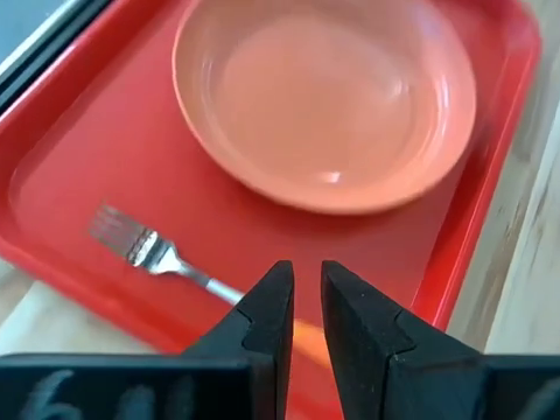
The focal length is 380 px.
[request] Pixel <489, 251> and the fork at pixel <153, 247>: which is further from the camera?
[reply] Pixel <489, 251> is deeper.
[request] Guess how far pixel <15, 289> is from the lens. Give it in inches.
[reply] I'd estimate 10.1 in.
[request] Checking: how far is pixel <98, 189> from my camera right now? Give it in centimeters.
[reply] Looks like 28.6 cm.
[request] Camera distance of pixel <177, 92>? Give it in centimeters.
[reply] Maybe 27.9 cm.
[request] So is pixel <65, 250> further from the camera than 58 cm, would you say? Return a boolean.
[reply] false
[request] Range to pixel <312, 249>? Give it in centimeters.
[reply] The depth is 29.2 cm.
